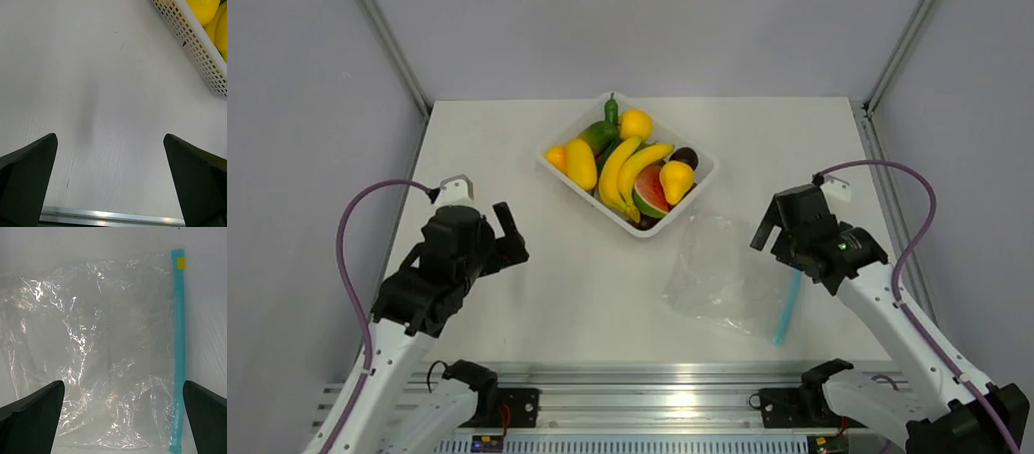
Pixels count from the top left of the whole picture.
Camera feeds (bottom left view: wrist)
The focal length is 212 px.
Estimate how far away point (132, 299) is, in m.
0.281
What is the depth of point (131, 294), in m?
0.280
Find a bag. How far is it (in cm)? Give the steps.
Location: (86, 335)
Opposite edges: (77, 263), (100, 447)
Size in the image = sqrt((100 - 77)^2 + (447 - 263)^2) = 185 px
True size: about 26.8 cm
Depth = focal length * true size / size in the image = 212 * 26.8 / 185 = 30.7 cm
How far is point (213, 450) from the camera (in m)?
0.102
